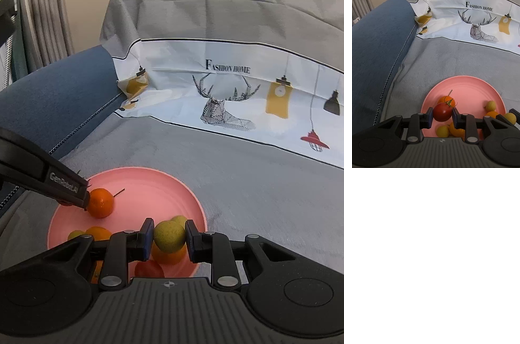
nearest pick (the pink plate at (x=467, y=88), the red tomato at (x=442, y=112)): The red tomato
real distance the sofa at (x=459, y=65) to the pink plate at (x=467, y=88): 8 cm
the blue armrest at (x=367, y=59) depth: 18 cm
